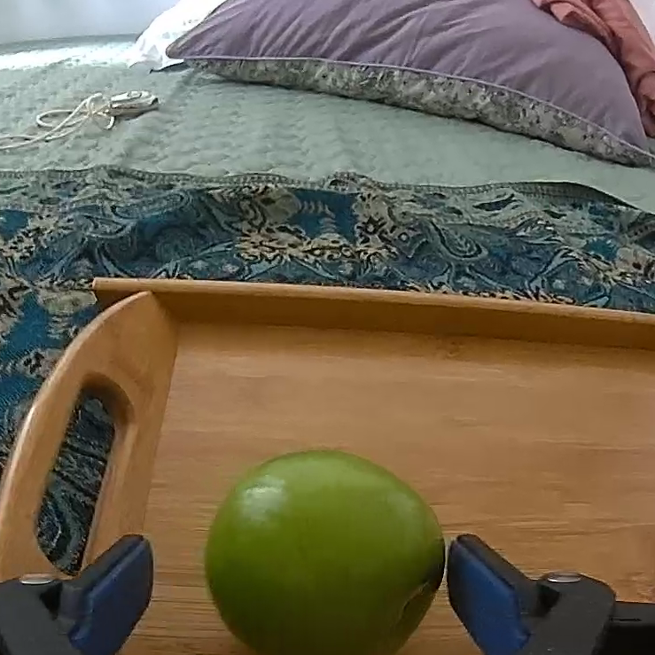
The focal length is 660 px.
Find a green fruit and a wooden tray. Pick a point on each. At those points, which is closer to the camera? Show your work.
Green fruit: pixel (324, 556), depth ≈ 12.6 cm
Wooden tray: pixel (640, 452), depth ≈ 24.8 cm
Depths: 12.6 < 24.8
Closer to the camera: green fruit
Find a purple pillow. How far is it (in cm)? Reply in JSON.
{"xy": [349, 16], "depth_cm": 78.3}
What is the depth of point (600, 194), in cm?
50.5
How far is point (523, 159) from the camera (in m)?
0.657
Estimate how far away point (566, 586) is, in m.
0.097
